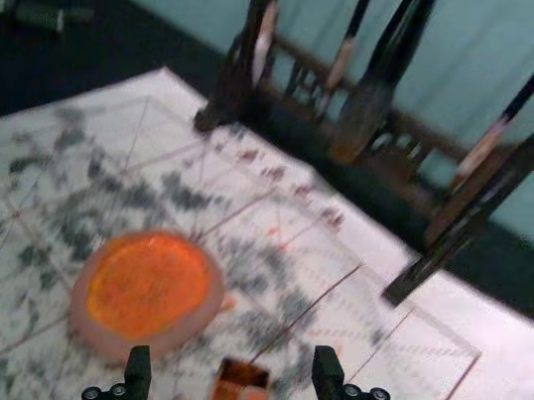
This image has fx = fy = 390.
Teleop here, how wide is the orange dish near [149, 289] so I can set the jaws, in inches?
About 3.9 inches
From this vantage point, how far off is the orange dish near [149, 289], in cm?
About 26.5 centimetres
